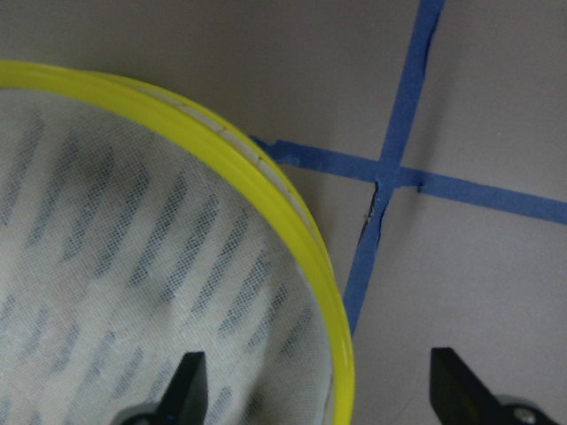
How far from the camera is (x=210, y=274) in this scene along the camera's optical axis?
162mm

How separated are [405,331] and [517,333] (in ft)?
0.183

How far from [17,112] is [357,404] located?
0.647ft

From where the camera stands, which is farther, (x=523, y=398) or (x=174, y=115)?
(x=523, y=398)

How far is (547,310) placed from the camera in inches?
7.78

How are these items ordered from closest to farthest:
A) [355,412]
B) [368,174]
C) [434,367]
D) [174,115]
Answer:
[174,115]
[434,367]
[368,174]
[355,412]

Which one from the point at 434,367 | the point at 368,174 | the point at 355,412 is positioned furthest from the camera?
the point at 355,412

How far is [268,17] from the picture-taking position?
0.163m

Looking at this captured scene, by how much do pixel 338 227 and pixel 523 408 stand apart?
0.321 ft

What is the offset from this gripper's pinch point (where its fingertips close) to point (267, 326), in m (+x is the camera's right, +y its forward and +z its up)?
(-0.019, 0.004, 0.013)

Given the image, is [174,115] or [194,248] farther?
[194,248]

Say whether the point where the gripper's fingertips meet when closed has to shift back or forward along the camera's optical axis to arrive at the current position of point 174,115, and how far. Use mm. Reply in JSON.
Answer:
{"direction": "back", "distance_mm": 32}

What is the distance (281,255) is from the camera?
155 mm

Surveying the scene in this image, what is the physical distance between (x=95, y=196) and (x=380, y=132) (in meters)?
0.118

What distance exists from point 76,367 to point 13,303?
0.121ft

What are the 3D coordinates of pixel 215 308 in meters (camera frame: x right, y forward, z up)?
(-0.030, 0.166, -0.040)

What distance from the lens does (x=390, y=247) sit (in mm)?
188

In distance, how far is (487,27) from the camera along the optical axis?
16.5 centimetres

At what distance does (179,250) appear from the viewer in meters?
0.160

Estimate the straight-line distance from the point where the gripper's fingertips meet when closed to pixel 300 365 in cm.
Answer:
0.7

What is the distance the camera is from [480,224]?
0.186m

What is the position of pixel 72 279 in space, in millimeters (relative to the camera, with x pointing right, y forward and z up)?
(-86, 163, -28)

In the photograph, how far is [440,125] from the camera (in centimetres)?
17.5

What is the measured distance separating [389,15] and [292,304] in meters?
0.121

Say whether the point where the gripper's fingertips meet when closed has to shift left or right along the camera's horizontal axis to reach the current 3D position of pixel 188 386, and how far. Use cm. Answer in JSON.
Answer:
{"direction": "left", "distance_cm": 4.2}

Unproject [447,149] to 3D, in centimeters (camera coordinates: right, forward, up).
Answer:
(6.9, 17.7, 2.6)
